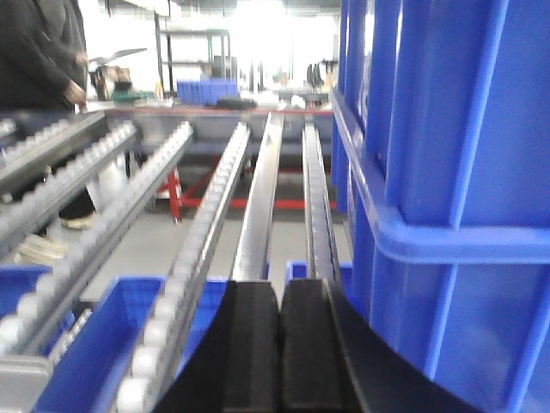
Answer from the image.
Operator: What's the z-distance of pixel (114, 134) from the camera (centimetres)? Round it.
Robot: 102 centimetres.
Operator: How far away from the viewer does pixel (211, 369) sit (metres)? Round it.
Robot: 0.08 metres.
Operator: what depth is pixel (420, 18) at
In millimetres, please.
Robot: 221 millimetres.
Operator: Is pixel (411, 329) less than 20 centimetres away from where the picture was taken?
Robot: No.
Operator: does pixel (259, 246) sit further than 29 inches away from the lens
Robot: No.
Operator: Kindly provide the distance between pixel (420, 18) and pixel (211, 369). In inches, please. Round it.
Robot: 8 inches.
